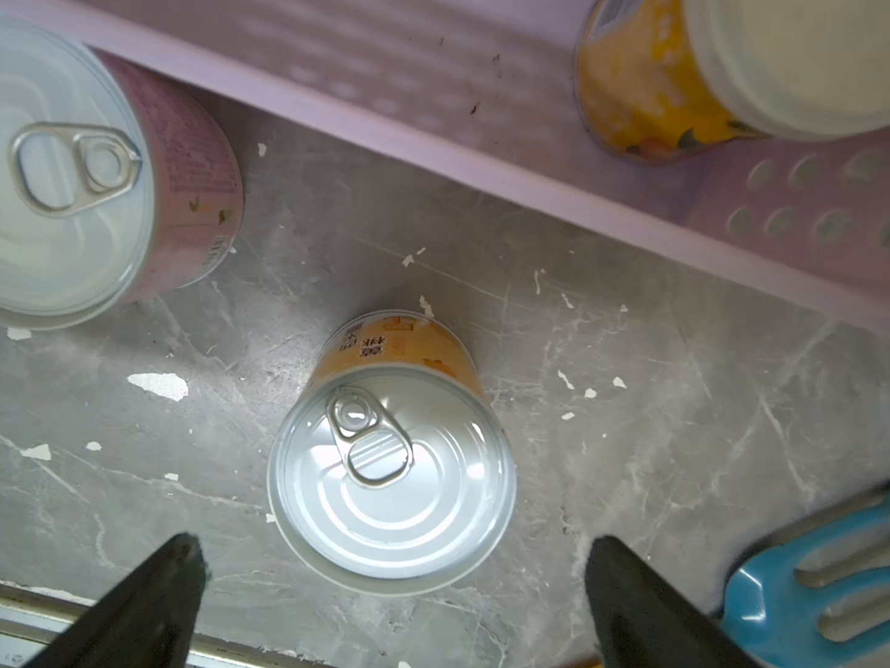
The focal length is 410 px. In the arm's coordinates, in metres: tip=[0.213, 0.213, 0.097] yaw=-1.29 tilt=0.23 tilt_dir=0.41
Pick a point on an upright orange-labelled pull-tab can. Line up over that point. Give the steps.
Upright orange-labelled pull-tab can: at (391, 493)
Going straight down, the gripper lands at: (393, 470)
Gap right in the picture ≈ -0.001 m
Gap up in the picture ≈ -0.008 m
Picture right, in the arm's axes = (cos(yaw), sin(yaw)) = (cos(-1.29), sin(-1.29)) = (0.277, -0.961)
Picture up, in the arm's axes = (-sin(yaw), cos(yaw)) = (0.961, 0.277)
Move = gap right × picture right + gap up × picture up = -0.001 × (0.277, -0.961) + (-0.008) × (0.961, 0.277) = (-0.008, -0.001) m
Target = tip + move = (0.213, 0.213) + (-0.008, -0.001) = (0.205, 0.212) m
Length of the move = √((-0.008)² + (-0.001)²) = 0.008 m
Lined up before moving (within 0.02 m)? 0.008 < 0.02, so yes
